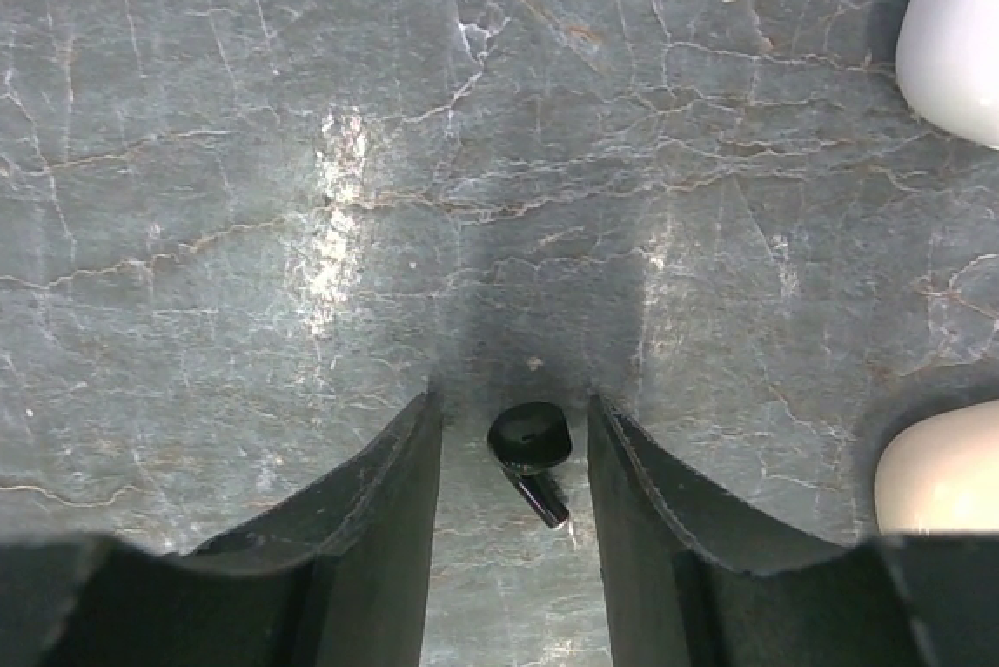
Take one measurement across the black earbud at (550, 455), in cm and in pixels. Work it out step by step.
True size: about 1.6 cm
Endpoints: (512, 481), (572, 442)
Apparent size = sqrt((572 - 512)^2 + (481 - 442)^2) = 72 px
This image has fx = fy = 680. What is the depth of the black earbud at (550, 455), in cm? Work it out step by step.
Distance from the camera = focal length * true size / apparent size = 680 * 1.6 / 72 = 15.1 cm
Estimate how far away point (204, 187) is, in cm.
14.1
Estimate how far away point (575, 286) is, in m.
0.145
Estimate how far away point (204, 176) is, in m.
0.141
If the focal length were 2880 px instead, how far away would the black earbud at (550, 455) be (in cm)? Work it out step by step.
Distance from the camera = focal length * true size / apparent size = 2880 * 1.6 / 72 = 64.0 cm
